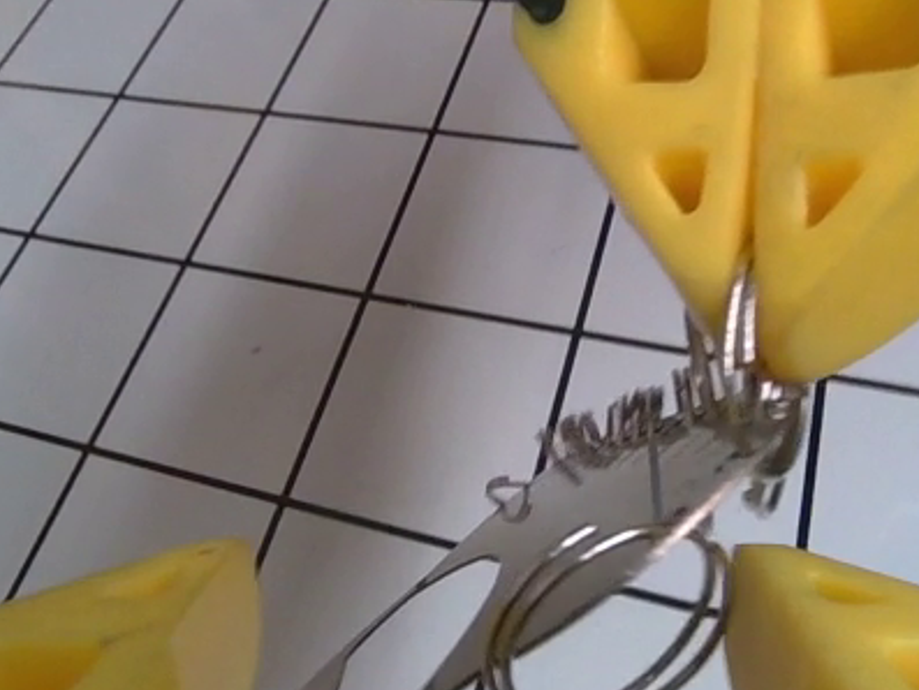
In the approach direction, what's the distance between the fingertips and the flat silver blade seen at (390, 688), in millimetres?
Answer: approx. 155 millimetres
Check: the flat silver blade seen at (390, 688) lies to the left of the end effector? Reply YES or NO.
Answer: YES
